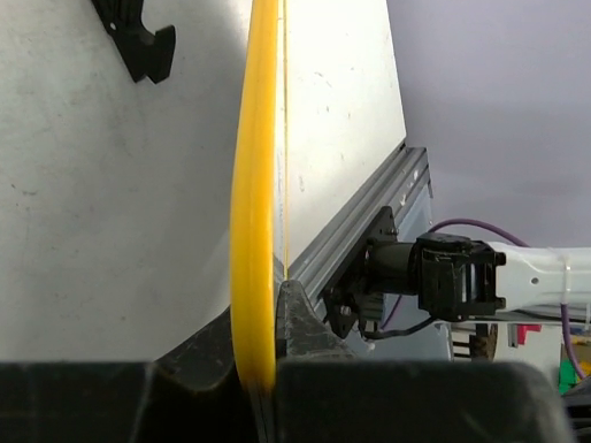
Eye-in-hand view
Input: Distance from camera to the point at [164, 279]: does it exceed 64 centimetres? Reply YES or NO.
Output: NO
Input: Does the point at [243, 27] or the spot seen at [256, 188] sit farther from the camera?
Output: point at [243, 27]
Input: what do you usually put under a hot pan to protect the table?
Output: A trivet or heat mat
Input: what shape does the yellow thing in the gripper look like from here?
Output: It looks like a long, narrow, slightly curved strip.
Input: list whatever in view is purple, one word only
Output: Cable
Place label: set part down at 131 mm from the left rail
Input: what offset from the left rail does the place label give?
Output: 131 mm
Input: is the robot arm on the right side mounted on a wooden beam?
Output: No, it's mounted by a metal rail at the table edge, not a wooden beam.
